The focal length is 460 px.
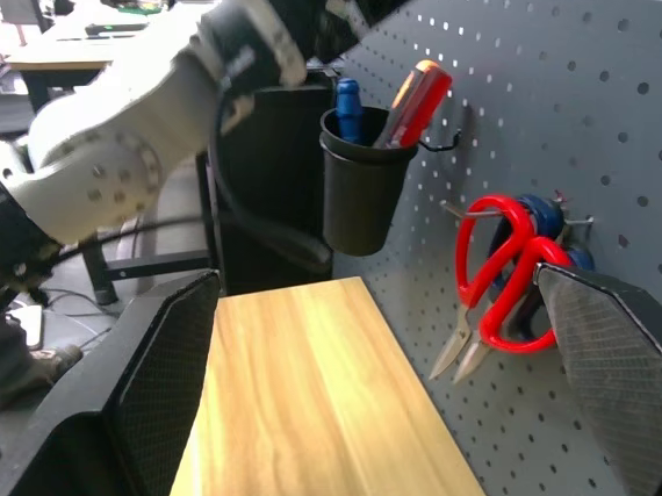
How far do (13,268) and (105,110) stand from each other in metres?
0.089

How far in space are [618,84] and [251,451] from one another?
1.263 ft

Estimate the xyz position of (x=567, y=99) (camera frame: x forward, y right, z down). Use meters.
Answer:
(0.244, 0.128, -0.081)

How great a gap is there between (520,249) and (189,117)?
18.7 centimetres

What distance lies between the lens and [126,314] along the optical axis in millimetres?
79

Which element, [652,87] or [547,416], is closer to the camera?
[652,87]

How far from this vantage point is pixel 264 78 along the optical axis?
0.735 feet

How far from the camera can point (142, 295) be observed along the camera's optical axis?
8.4cm

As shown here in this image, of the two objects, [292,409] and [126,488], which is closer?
[126,488]

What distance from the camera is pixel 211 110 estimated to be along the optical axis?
0.223 metres

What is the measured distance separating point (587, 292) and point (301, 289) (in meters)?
0.541

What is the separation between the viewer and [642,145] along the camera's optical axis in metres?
0.203

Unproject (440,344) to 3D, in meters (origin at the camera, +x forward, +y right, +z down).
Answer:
(0.428, 0.103, 0.090)

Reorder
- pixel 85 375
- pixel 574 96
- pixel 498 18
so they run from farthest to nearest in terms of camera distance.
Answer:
pixel 498 18, pixel 574 96, pixel 85 375

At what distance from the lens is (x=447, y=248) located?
391mm

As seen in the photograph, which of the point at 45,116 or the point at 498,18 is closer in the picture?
the point at 45,116

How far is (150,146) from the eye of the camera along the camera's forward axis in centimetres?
21.8

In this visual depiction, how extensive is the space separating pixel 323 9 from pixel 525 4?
0.133 meters

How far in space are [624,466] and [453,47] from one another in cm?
33.3

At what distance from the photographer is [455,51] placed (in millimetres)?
342

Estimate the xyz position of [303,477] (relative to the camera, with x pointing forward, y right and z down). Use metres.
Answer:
(0.387, -0.023, 0.195)

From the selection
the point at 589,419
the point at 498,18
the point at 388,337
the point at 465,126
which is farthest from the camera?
the point at 388,337

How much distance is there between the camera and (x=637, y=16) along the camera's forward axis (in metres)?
0.199
